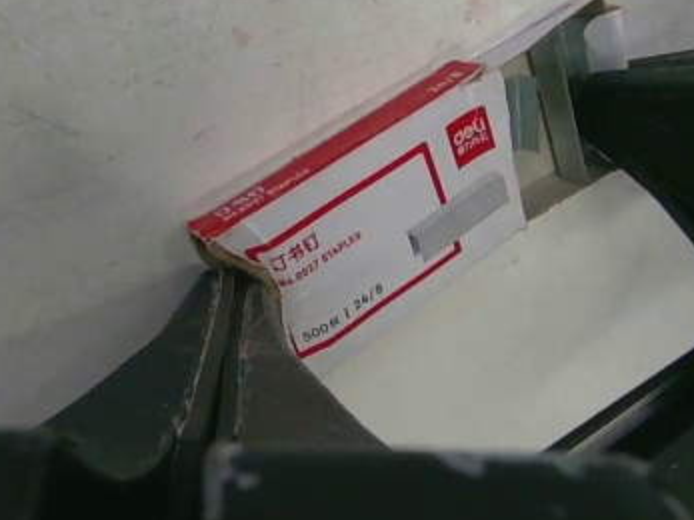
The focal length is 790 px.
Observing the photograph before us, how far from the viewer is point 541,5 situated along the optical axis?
0.174m

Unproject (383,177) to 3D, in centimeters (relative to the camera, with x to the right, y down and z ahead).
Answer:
(0.7, -1.6, 15.2)

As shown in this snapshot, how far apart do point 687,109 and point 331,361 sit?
3.35 inches

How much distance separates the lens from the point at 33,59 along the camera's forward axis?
119 mm

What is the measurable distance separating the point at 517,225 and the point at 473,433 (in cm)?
5.9

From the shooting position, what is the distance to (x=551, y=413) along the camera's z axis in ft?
0.721

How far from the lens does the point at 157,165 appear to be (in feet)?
0.447

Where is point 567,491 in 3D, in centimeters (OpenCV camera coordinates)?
(0.9, 0.9, 3.4)

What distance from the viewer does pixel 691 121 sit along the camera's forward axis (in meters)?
0.160

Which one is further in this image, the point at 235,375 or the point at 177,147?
the point at 177,147

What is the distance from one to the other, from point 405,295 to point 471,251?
18 millimetres

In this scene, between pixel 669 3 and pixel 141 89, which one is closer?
pixel 141 89

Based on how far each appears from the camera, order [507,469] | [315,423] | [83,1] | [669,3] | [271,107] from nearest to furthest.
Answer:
[507,469], [315,423], [83,1], [271,107], [669,3]

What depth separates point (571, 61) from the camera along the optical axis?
0.177m

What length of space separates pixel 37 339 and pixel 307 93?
6.7 cm

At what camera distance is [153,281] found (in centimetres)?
14.3

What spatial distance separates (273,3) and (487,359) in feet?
0.341

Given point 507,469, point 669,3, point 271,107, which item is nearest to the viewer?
point 507,469

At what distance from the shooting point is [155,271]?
143mm

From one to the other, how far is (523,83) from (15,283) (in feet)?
0.375

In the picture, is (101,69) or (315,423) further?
(101,69)

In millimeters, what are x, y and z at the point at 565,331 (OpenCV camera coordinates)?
(56, 18, 213)

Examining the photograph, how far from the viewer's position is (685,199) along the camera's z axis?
17.2 cm
